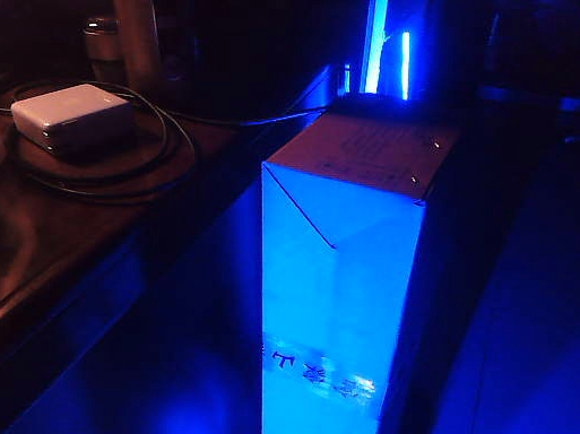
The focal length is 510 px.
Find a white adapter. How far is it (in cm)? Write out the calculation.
Location: (69, 112)
Edge pixels: (21, 134), (131, 105)
Span in pixels = sqrt((131 - 21)^2 + (134 - 105)^2) = 114 px
Actual span: about 9.6 cm
Depth = focal length * actual span / span in pixels = 510 * 9.6 / 114 = 42.9 cm
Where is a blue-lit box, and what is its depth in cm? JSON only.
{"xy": [347, 293], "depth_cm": 37.8}
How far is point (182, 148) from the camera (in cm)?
44.1
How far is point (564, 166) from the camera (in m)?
2.136
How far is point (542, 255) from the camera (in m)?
1.644
